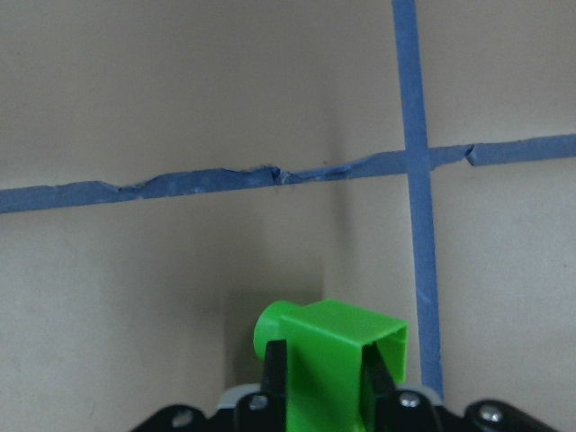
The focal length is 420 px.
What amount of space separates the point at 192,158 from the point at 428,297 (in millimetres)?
124

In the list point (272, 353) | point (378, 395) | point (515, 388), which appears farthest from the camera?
point (515, 388)

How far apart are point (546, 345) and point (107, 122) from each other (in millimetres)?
224

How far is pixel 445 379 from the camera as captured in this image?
197mm

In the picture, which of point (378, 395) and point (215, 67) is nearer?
point (378, 395)

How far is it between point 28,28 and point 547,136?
229 mm

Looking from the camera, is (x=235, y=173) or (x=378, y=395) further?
(x=235, y=173)

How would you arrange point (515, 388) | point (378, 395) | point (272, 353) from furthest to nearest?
point (515, 388) → point (272, 353) → point (378, 395)

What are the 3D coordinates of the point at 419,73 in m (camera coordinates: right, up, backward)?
(0.056, 0.062, -0.181)

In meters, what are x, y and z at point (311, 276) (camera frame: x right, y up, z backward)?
(0.010, -0.027, -0.189)

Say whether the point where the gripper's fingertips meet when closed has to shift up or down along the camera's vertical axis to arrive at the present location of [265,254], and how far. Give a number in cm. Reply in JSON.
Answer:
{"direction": "up", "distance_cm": 4.1}

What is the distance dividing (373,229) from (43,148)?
0.486 feet

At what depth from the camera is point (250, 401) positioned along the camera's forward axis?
0.369 feet

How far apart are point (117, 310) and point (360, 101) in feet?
0.467

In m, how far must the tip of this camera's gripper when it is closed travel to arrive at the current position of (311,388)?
0.026

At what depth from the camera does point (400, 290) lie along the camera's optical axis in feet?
0.628

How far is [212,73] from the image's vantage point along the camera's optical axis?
0.585 ft

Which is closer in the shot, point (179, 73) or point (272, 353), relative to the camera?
point (272, 353)

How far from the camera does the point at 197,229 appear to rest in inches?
7.30

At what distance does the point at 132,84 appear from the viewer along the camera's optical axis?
17.8cm

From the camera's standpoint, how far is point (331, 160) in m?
0.184

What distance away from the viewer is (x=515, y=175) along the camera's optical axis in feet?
0.615

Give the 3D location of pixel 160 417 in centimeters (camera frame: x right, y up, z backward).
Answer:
(-3.2, -5.0, -10.5)

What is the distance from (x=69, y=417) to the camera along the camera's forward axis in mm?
193

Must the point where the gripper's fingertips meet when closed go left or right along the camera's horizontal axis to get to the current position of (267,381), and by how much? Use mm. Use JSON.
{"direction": "left", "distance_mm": 19}

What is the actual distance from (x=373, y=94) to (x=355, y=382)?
11.8 cm

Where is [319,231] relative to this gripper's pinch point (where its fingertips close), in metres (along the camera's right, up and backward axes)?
(0.002, 0.051, -0.027)
